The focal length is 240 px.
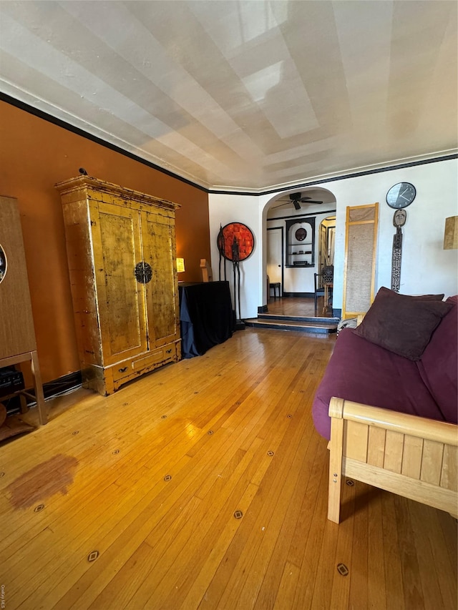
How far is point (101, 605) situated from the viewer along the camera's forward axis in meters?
0.85

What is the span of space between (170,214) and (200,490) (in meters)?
2.69

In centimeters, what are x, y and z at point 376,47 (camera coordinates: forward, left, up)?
(172, -105, 184)

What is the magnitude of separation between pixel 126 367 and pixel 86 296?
0.80 m

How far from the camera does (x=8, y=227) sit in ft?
5.50

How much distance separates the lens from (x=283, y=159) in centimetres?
346

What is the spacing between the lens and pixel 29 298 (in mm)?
1772

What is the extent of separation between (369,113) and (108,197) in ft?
9.04

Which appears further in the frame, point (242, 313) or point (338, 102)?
point (242, 313)

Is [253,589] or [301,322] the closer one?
[253,589]

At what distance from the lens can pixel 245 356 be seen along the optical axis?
127 inches

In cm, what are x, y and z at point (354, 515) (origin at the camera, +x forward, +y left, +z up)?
(114, -59, -100)

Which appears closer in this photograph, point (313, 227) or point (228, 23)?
point (228, 23)

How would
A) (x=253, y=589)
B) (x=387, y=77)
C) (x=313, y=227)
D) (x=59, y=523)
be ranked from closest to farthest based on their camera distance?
(x=253, y=589)
(x=59, y=523)
(x=387, y=77)
(x=313, y=227)

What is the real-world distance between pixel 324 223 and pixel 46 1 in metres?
6.98

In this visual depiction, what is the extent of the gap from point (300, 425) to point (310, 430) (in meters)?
0.08

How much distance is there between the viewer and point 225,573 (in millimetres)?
933

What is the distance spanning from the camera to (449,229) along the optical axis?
2531 mm

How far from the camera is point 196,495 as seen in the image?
1269mm

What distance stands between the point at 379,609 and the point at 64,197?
3245 millimetres

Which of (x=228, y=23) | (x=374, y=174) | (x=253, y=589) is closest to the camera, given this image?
(x=253, y=589)

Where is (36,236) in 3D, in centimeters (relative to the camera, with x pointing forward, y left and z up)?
(220, 175, 63)

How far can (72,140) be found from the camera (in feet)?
7.91
